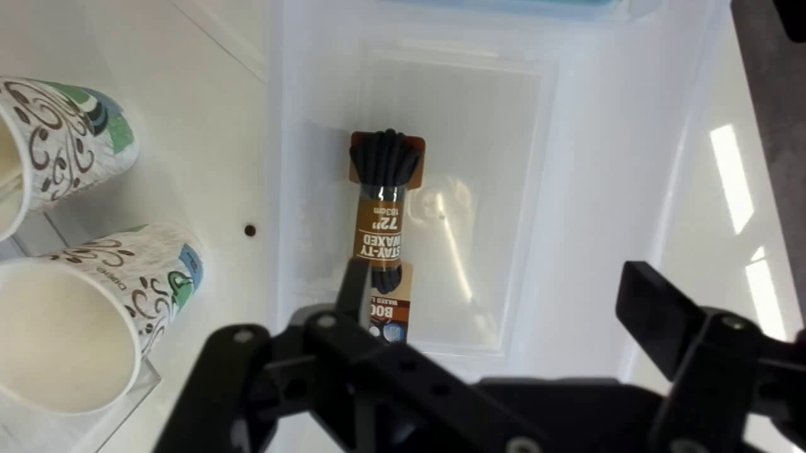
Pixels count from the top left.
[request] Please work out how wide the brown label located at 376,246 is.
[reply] About 2.8 cm.
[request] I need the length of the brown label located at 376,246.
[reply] About 4.3 cm.
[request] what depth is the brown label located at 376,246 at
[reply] About 28.9 cm.
